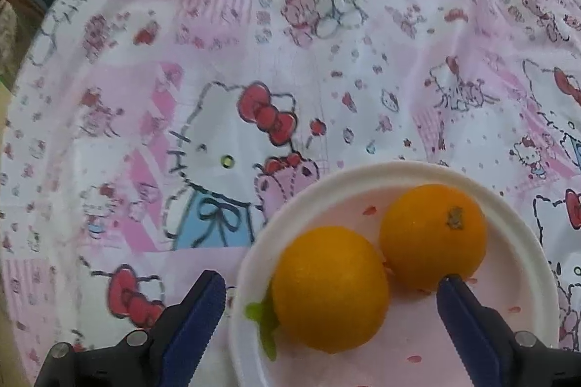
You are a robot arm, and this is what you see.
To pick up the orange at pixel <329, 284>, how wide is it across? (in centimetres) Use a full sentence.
The width across the orange at pixel <329, 284> works out to 6 cm.
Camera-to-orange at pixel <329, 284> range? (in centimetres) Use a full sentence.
The range from the camera to the orange at pixel <329, 284> is 13 cm.
